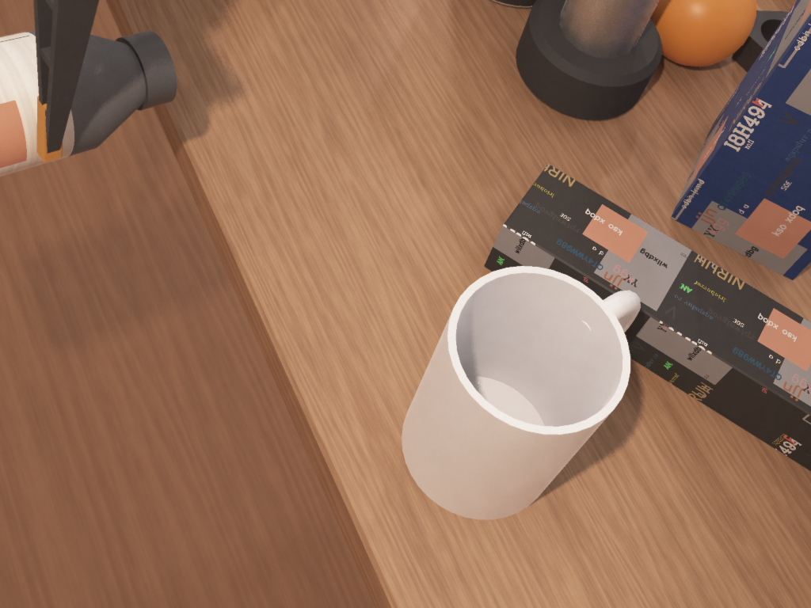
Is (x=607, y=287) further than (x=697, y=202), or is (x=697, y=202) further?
(x=697, y=202)

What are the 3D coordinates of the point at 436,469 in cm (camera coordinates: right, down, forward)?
(1.3, 6.8, 42.0)

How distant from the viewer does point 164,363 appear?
1250 millimetres

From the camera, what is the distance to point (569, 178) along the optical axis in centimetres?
49.8

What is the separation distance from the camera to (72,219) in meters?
1.328

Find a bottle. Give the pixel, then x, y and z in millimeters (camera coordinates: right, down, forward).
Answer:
(97, 97), at (-117, -78, 388)

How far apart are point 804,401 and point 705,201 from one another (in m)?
0.120

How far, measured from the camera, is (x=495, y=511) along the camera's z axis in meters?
0.434

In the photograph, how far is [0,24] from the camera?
57.73 inches

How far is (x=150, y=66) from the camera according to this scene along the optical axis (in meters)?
0.409

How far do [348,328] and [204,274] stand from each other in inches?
34.57

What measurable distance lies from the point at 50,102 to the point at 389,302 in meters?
0.191

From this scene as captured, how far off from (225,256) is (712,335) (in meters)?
0.235

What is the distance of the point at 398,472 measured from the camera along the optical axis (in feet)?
1.465

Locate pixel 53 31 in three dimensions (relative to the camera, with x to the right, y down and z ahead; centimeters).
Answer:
(-11.0, -8.5, 32.0)

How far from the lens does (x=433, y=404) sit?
397 mm

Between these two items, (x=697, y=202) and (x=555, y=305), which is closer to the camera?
(x=555, y=305)

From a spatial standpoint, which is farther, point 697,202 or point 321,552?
point 321,552
